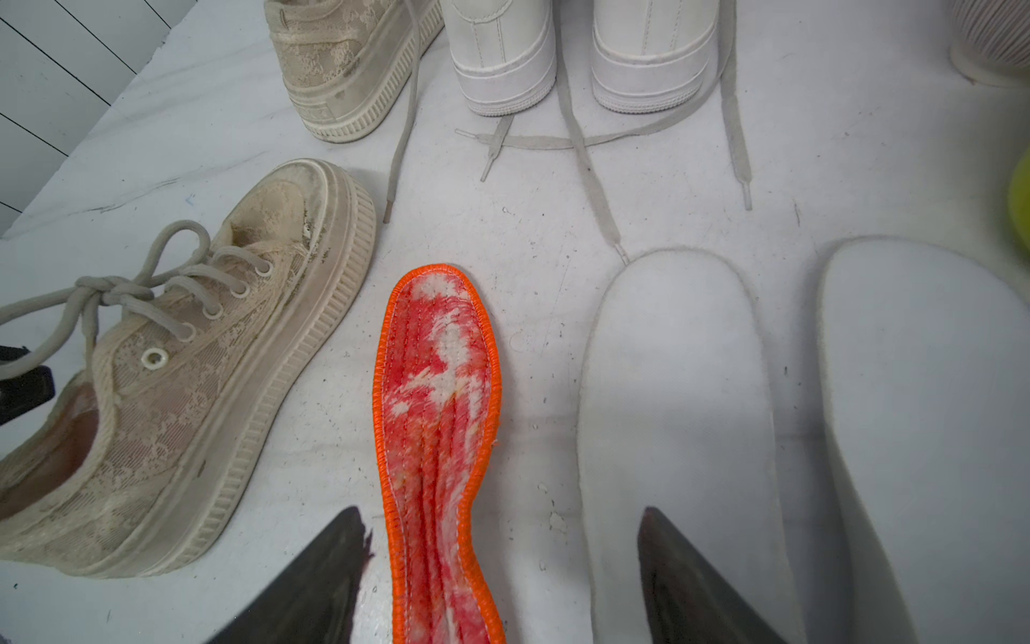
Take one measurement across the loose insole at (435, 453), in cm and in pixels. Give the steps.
Physical size ≈ 5.9 cm
Edges: (376, 455), (490, 453)
Apparent size = sqrt((490 - 376)^2 + (455 - 453)^2) = 114 px
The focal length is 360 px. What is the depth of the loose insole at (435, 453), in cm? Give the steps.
Distance from the camera = focal length * physical size / apparent size = 360 * 5.9 / 114 = 18.6 cm
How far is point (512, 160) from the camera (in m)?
0.263
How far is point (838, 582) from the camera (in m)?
0.140
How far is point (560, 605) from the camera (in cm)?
16.0
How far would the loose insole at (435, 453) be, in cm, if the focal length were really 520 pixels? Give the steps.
Distance from the camera = focal length * physical size / apparent size = 520 * 5.9 / 114 = 26.9 cm
